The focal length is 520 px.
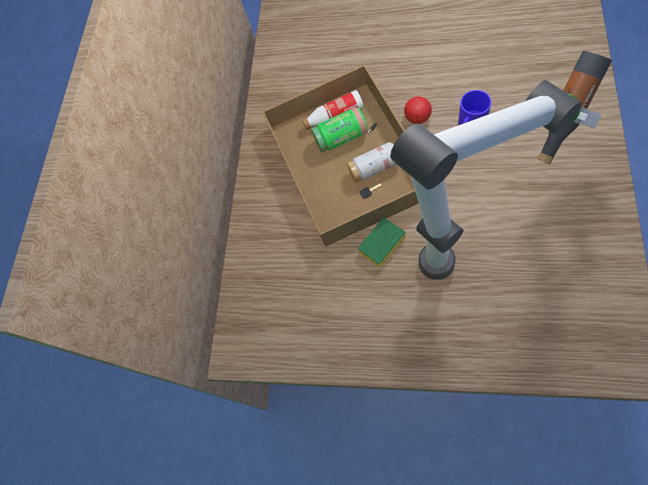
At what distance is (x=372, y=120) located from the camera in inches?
54.91

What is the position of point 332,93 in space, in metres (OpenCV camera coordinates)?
(0.024, -0.408, 1.423)

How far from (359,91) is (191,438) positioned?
4.550 feet

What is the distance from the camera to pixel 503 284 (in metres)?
1.174

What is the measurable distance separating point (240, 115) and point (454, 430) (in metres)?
1.283

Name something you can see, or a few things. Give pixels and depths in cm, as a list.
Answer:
- bottle (583,90): 104.9 cm
- mug (474,106): 133.7 cm
- jar (339,129): 132.1 cm

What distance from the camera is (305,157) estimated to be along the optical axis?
1386 millimetres

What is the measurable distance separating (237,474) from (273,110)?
1.290m

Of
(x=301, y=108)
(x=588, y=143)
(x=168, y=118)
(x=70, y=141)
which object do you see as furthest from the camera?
(x=301, y=108)

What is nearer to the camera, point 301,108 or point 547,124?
point 547,124

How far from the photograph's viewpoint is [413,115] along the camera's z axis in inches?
52.13

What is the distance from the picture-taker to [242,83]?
1668 mm

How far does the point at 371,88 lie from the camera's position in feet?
4.638

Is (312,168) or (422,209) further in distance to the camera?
(312,168)

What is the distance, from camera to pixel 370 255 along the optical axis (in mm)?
1223

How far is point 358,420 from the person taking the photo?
6.108 feet

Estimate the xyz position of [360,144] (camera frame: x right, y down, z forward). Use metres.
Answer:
(0.097, -0.259, 1.373)

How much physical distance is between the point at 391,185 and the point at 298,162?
26.0 cm
